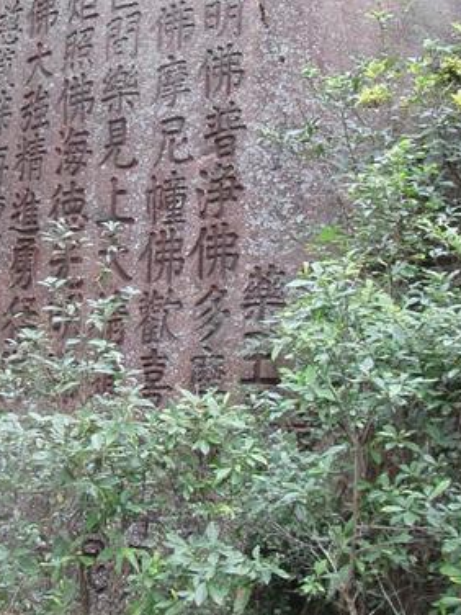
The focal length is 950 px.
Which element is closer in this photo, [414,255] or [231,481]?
[231,481]

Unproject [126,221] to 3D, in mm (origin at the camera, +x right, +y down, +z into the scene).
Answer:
(-550, -455, 4988)

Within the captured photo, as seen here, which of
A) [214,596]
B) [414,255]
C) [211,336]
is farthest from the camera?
[211,336]

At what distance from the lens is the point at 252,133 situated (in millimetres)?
4757

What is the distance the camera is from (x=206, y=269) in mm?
4683

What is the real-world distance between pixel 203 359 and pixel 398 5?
2205mm

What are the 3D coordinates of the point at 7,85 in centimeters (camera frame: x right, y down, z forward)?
(-138, -137, 572)

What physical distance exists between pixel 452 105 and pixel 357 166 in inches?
19.9

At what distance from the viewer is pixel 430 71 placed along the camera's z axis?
14.1 ft

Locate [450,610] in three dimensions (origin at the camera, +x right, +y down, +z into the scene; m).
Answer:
(0.66, 0.91, 3.02)

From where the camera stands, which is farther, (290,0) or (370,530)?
(290,0)

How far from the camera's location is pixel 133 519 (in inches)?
116

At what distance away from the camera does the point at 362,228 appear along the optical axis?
355cm

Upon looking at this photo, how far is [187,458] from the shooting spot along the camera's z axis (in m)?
2.91

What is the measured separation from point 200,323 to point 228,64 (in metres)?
1.39

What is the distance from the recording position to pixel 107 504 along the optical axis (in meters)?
2.80

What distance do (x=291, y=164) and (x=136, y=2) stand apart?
153 centimetres

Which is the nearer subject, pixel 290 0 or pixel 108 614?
pixel 108 614

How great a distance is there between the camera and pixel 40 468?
2.88 metres

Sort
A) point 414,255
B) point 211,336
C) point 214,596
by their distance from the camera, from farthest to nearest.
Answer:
point 211,336 > point 414,255 > point 214,596

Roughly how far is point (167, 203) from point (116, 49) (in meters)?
1.10

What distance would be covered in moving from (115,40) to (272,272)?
1824 millimetres

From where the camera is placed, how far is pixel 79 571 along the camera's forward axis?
301cm
